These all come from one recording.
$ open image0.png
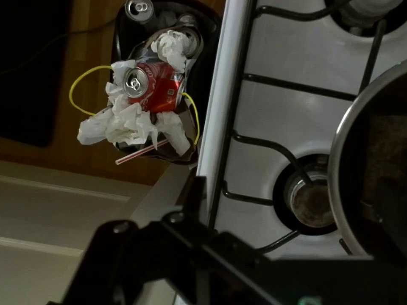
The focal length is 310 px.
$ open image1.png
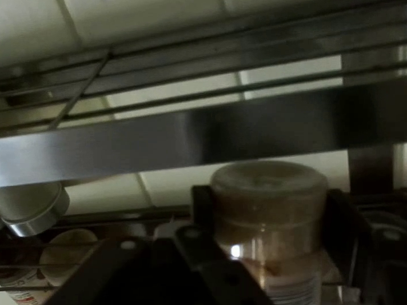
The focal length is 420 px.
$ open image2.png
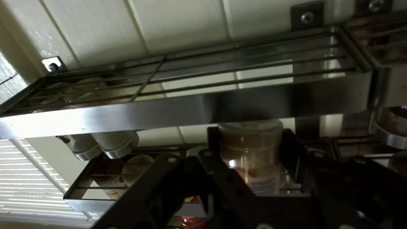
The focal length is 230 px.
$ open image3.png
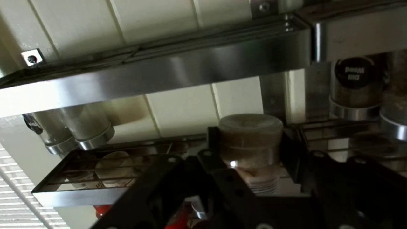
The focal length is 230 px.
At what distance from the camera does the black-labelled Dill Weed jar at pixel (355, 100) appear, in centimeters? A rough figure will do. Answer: 21 cm
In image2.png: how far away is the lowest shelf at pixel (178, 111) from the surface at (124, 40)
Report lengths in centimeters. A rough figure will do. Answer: 11 cm
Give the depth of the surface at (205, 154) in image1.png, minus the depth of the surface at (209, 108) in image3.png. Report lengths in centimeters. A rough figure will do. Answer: -11 cm
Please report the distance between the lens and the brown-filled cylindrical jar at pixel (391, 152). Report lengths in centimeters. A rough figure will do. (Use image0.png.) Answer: 25 cm
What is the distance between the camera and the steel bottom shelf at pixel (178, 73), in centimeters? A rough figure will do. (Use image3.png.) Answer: 18 cm
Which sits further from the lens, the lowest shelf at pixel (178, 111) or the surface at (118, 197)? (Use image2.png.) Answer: The surface at (118, 197)
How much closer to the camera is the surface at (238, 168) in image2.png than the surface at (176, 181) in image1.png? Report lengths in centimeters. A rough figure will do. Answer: 13 cm
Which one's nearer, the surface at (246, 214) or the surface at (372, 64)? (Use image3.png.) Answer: The surface at (246, 214)
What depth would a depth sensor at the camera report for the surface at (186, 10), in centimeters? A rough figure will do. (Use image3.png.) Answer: 23 cm
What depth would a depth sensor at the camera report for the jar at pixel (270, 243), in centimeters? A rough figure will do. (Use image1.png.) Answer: 15 cm
